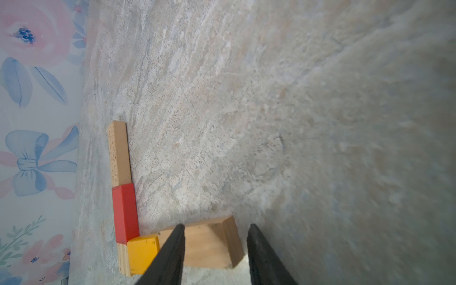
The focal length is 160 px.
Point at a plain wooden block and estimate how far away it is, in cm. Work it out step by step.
Position in the image: (121, 172)
Edge pixels: (115, 120), (122, 184)
Size in the image = √((122 − 115)² + (184 − 120)²) = 64 px
Actual size ≈ 7.5 cm
Depth = focal length × actual size ÷ size in the image = 160 × 7.5 ÷ 64 = 18.8 cm
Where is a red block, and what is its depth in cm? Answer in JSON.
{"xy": [124, 198], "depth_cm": 18.0}
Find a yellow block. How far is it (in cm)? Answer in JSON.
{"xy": [143, 246], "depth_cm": 14.9}
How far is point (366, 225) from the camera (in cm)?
6.6
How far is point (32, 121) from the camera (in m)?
0.349
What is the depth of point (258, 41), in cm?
9.9
